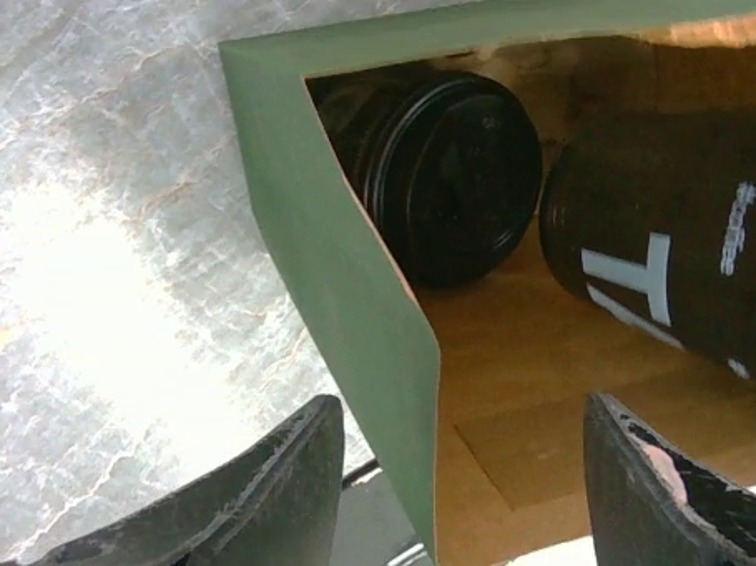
Q: Quick one: is the black can at (745, 221) leftward of the tool tip? Yes or no?
A: No.
Q: Which side of the fingers is the bag at (471, 367) on, and how far over?
A: Roughly 3 mm right.
Q: How far in front of the end effector tip, along its axis, is the bag at (471, 367)?
A: 65 mm ahead.
